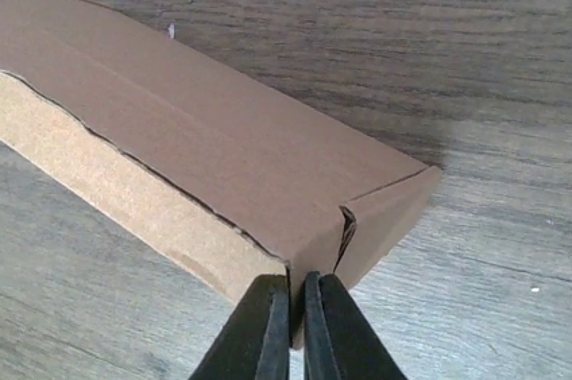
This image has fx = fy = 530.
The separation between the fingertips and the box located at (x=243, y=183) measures 3 cm.
